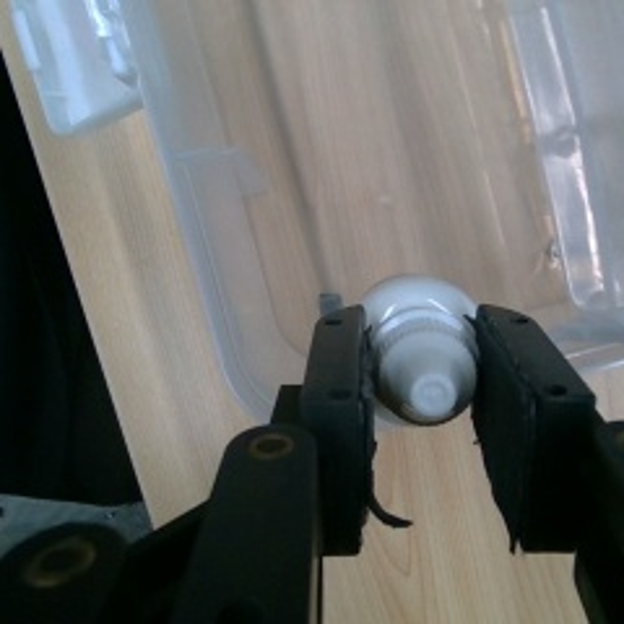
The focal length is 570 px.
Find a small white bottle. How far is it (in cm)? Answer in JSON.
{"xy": [417, 305], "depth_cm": 10.9}
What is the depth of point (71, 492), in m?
0.359
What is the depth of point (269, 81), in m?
0.269
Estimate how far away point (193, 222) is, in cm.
18.0
